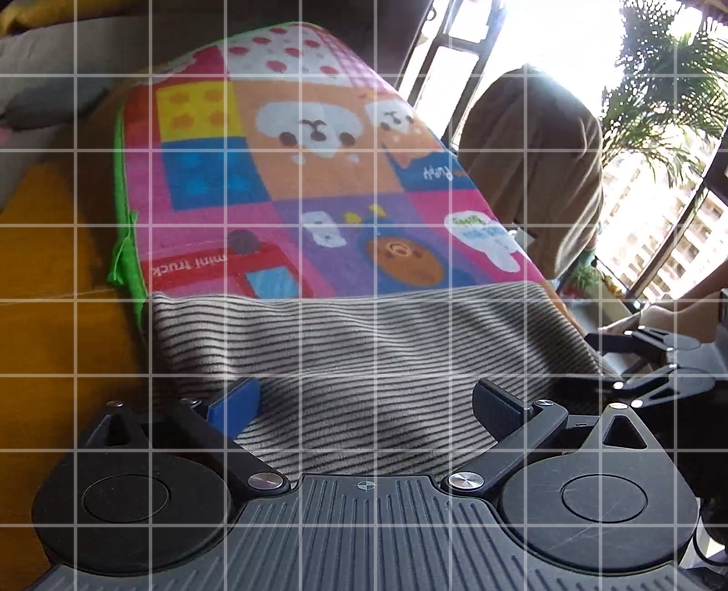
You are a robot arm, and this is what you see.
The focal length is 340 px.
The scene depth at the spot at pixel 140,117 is 11.2 inches.
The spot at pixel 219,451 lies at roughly 2.8 inches from the camera.
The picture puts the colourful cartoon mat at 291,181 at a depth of 13.4 inches.
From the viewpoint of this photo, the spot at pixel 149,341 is 6.0 inches away.
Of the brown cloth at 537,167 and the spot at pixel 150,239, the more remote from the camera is the brown cloth at 537,167.
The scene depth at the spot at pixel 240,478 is 2.4 inches.
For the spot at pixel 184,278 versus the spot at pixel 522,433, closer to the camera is the spot at pixel 522,433.
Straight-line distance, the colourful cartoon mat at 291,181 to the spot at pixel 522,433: 13.0 inches.
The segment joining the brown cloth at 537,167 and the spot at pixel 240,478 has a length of 47.0 inches.
